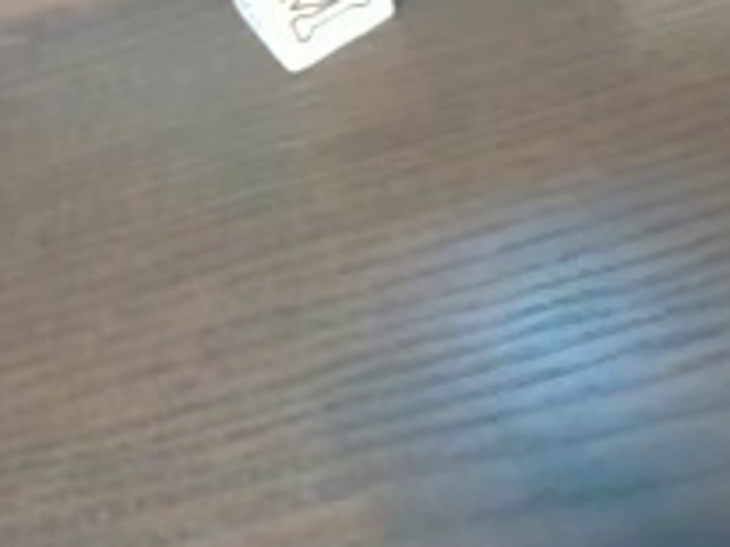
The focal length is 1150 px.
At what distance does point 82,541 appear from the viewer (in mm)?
224

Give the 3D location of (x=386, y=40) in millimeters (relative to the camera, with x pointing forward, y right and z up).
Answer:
(275, 6, 54)

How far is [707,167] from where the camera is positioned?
228 mm

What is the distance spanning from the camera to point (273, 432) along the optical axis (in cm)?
22.5

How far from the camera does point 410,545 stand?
0.203 metres

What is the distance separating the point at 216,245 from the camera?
0.255 meters

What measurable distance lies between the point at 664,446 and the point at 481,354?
41 mm

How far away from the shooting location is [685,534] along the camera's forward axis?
18.8cm

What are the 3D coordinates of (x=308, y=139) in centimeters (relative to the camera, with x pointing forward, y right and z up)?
(26.4, -1.1, 3.0)

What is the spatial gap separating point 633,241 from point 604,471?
0.162 ft

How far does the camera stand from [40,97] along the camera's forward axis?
29.7 cm

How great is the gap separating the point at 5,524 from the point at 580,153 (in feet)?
0.440

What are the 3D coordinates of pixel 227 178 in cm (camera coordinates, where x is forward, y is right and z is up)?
(26.5, -2.8, 2.1)

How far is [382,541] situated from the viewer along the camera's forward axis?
8.09 inches

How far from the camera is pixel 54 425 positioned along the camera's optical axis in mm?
242

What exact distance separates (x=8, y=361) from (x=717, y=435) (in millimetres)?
146

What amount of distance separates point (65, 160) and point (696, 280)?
14.9 cm

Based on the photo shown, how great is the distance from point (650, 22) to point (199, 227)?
109 millimetres
